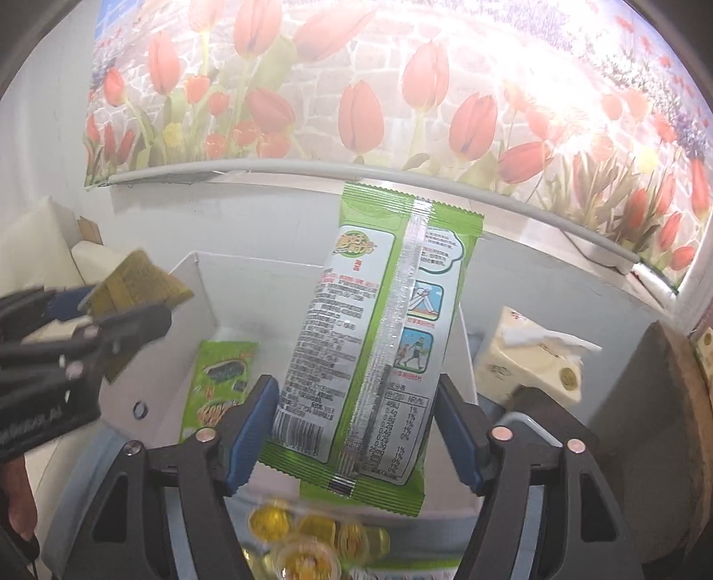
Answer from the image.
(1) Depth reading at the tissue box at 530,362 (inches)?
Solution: Around 9.6 inches.
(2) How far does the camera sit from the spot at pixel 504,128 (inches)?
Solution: Around 9.9 inches.
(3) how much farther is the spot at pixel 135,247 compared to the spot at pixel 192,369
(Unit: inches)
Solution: 13.4 inches.
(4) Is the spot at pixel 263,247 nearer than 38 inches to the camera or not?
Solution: Yes.
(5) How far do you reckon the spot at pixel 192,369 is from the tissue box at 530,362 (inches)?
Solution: roughly 15.2 inches
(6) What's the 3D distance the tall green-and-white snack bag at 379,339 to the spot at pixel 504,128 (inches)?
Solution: Somewhere around 13.1 inches.
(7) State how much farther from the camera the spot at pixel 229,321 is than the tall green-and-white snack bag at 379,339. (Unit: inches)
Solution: It's 8.9 inches deeper.
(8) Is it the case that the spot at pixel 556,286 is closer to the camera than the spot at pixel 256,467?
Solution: No.
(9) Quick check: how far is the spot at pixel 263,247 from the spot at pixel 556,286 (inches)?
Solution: Approximately 20.7 inches.
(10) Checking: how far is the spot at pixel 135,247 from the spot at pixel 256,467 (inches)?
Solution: Estimated: 30.6 inches.
